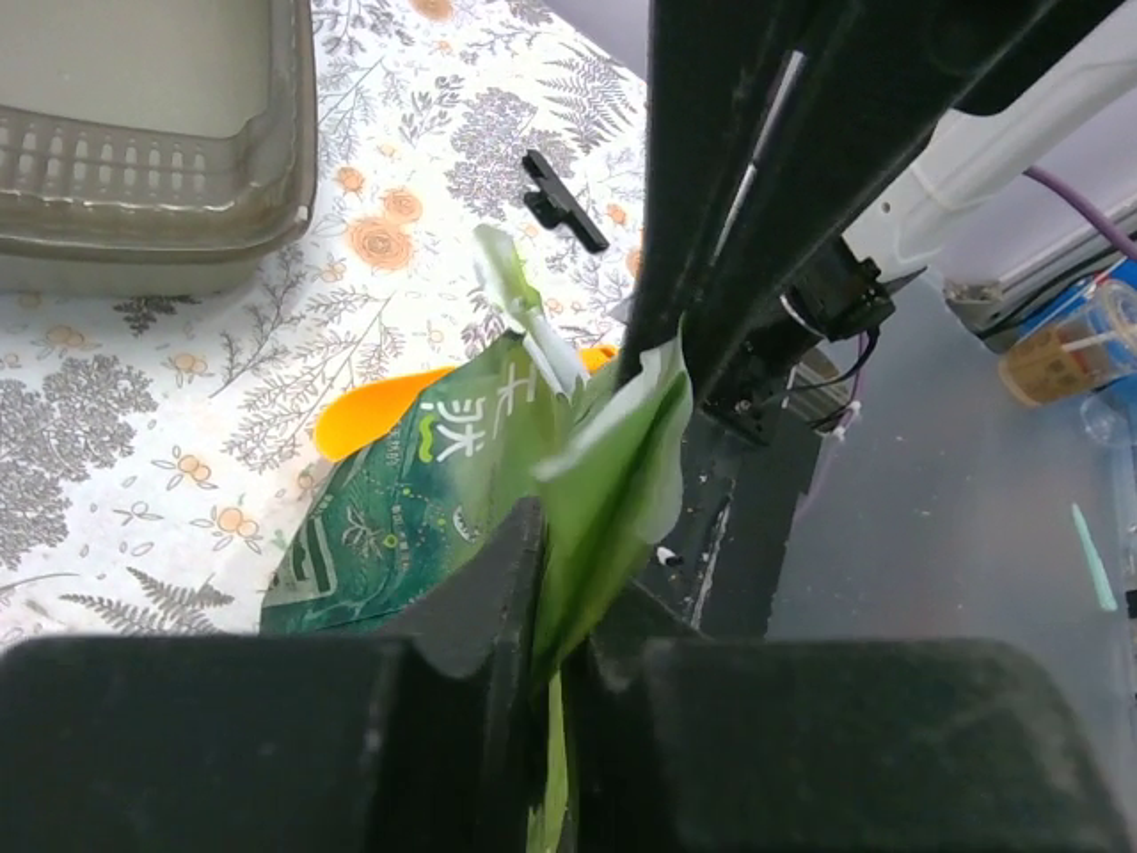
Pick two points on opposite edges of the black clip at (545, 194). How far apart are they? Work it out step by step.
Actual span ≈ 9.2 cm
Edge pixels: (522, 163), (588, 251)
Apparent span = √((588 - 522)² + (251 - 163)²) = 110 px
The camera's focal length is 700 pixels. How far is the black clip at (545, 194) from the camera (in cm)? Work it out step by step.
Distance = focal length · actual span / apparent span = 700 · 9.2 / 110 = 58.5 cm
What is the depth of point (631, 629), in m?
0.08
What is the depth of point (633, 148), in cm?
63.9
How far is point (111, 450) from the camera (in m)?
0.35
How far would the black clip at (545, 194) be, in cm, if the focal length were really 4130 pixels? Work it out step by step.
Distance = focal length · actual span / apparent span = 4130 · 9.2 / 110 = 345.4 cm
